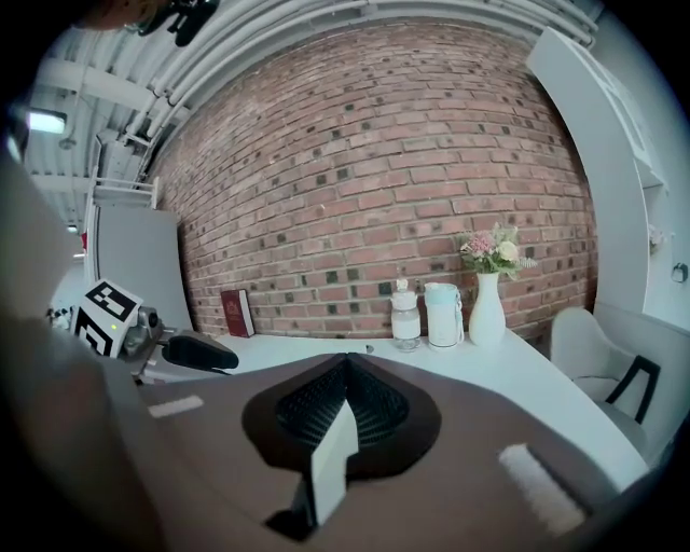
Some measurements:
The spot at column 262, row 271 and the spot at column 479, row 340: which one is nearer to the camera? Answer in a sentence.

In the depth comparison of the spot at column 262, row 271 and the spot at column 479, row 340, the closer one is the spot at column 479, row 340.

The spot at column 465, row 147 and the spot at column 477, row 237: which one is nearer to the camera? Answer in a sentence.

In the depth comparison of the spot at column 465, row 147 and the spot at column 477, row 237, the closer one is the spot at column 477, row 237.

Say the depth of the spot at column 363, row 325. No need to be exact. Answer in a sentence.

The spot at column 363, row 325 is at a depth of 0.55 meters.

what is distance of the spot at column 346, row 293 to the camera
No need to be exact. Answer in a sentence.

The range from the camera to the spot at column 346, row 293 is 0.56 meters.

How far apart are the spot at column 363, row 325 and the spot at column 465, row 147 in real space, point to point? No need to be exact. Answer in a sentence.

Going straight from the spot at column 363, row 325 to the spot at column 465, row 147 covers 0.71 meters.

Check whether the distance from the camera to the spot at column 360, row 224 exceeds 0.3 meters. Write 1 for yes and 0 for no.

1

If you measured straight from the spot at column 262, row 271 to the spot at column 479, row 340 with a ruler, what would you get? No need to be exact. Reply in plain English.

Straight-line distance, the spot at column 262, row 271 to the spot at column 479, row 340: 0.79 meters.

